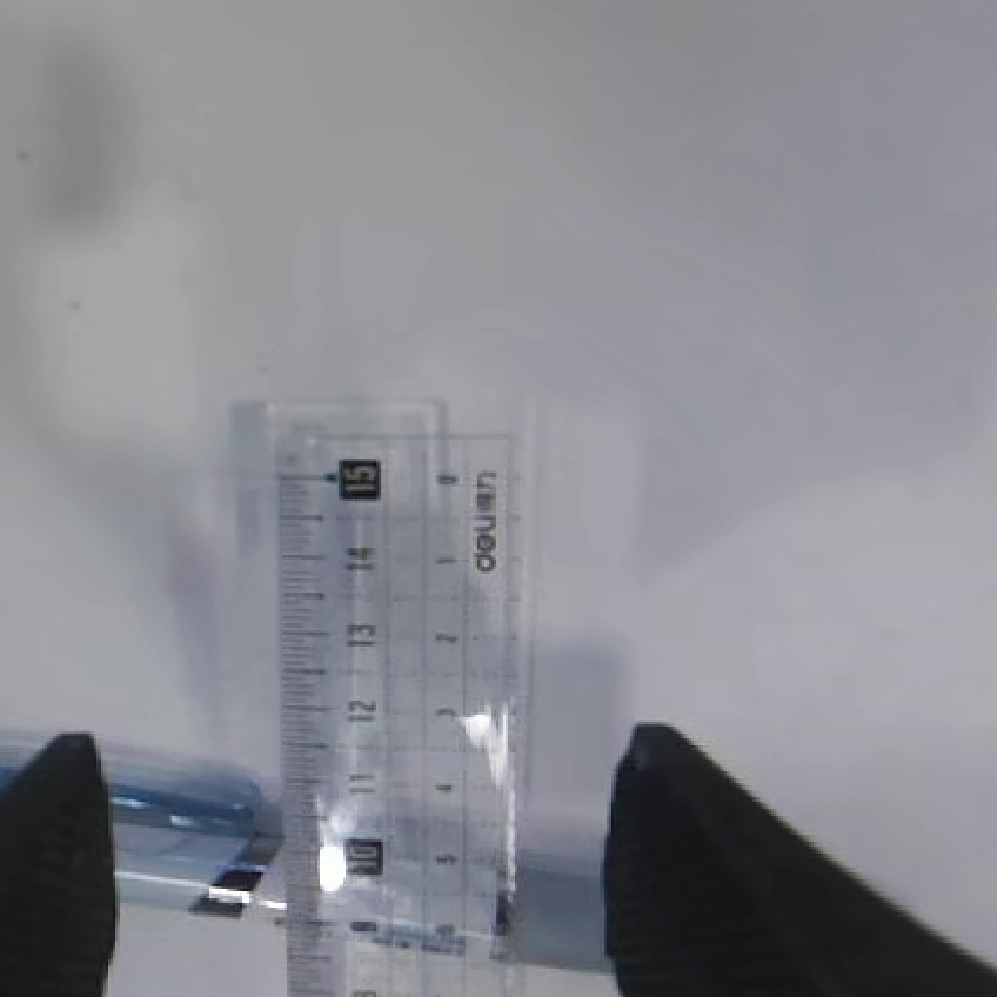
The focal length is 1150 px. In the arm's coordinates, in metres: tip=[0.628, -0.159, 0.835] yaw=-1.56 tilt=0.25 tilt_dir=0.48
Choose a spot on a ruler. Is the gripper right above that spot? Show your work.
Ruler: pixel (400, 706)
Going straight down, the gripper lands at: (372, 668)
Error right in the image ≈ 0.004 m
Error up in the image ≈ -0.005 m
Image right, in the arm's axes = (cos(yaw), sin(yaw)) = (cos(-1.56), sin(-1.56)) = (0.011, -1.000)
Image up, in the arm's axes = (-sin(yaw), cos(yaw)) = (1.000, 0.011)
Move = error right · image right + error up · image up = 0.004 · (0.011, -1.000) + (-0.005) · (1.000, 0.011) = (-0.005, -0.004) m
Target = tip + move = (0.628, -0.159) + (-0.005, -0.004) = (0.623, -0.163) m
Distance to move = √((-0.005)² + (-0.004)²) = 0.006 m
Lined up (within 0.02 m)? 0.006 < 0.02, so yes
